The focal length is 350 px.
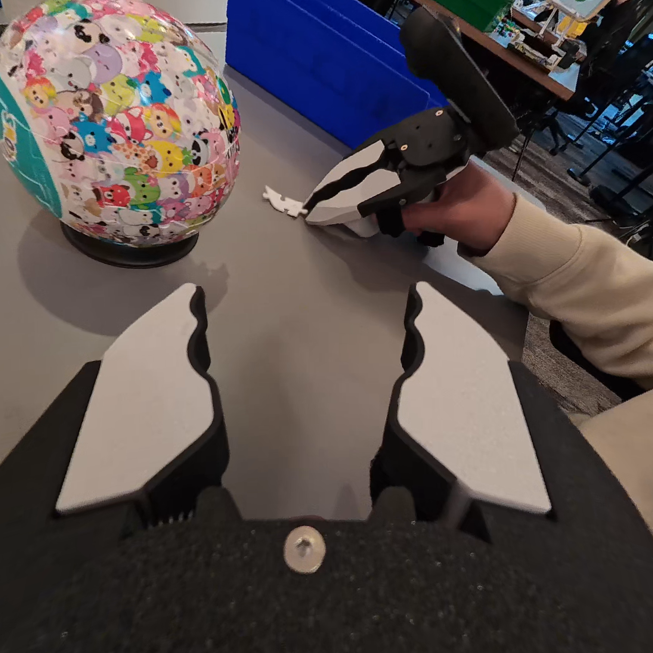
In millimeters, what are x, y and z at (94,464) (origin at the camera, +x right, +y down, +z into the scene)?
(-43, 25, 63)

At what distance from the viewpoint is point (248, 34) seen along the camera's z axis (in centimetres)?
40.6

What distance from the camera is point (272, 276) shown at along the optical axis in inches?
10.85

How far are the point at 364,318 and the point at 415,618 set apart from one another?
251 millimetres

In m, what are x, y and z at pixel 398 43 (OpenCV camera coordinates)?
(0.107, -0.428, 0.505)

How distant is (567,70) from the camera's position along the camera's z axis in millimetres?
1628

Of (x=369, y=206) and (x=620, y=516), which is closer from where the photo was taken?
(x=620, y=516)

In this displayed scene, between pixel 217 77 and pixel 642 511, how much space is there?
390 millimetres

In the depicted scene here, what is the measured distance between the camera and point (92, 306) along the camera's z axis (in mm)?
204

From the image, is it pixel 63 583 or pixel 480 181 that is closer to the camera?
pixel 63 583

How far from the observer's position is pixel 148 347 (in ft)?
0.29

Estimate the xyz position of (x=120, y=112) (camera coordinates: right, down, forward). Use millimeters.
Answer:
(-91, -94, 143)

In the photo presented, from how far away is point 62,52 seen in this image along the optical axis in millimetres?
133

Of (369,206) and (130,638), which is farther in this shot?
(369,206)

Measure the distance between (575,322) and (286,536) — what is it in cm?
37.7

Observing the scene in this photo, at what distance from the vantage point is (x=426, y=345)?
0.310 ft

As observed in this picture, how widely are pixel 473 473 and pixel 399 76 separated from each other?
0.42 meters

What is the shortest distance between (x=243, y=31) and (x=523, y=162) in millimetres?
3344

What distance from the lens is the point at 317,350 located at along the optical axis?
0.26 metres

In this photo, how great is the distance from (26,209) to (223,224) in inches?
5.21

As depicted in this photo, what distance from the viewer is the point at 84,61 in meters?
0.14
